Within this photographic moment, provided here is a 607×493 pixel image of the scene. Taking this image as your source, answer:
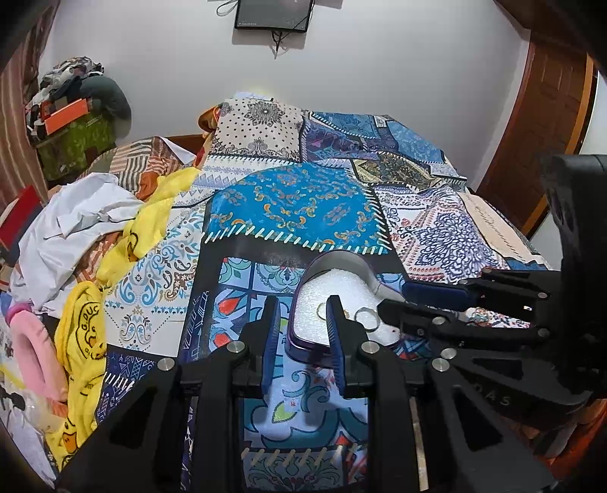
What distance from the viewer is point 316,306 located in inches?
7.06

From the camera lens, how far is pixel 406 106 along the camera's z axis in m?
1.326

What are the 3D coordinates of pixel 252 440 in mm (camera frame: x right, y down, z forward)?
(-35, 132, 113)

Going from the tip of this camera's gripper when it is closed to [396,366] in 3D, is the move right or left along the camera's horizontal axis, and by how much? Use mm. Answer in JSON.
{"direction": "right", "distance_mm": 31}

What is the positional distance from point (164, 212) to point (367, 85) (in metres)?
1.456

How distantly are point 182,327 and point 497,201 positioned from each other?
2.341 meters

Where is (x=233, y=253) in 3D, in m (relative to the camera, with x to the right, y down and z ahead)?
(-0.069, 0.008, 0.220)

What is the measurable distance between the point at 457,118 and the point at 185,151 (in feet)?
6.299

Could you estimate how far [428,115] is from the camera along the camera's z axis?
137.3cm

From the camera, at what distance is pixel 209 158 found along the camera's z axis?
0.491m

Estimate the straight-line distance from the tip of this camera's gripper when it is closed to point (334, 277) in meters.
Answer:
0.079

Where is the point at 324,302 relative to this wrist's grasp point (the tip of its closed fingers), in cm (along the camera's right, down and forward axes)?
(1.6, 1.2, 5.3)

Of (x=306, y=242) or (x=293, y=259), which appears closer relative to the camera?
(x=293, y=259)

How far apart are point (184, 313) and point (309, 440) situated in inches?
6.07

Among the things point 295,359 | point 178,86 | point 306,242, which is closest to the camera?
point 295,359

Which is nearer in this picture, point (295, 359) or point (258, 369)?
point (258, 369)

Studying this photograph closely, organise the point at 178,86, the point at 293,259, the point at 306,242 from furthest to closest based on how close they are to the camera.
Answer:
the point at 178,86
the point at 306,242
the point at 293,259

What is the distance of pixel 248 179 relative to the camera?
0.298m

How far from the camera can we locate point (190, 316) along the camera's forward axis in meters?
0.182

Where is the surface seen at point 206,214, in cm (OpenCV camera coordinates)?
(-11.2, -3.5, 25.0)

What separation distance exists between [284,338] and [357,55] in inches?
61.20

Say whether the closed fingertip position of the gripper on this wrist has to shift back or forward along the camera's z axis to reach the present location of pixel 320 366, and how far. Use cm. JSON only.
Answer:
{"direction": "forward", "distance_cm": 3.0}

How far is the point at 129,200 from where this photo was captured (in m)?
0.483

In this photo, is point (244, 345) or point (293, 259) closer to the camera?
point (244, 345)

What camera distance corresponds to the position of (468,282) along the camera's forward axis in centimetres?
13.3

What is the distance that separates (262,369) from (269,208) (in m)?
0.214

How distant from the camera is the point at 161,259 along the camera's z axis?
0.216 meters
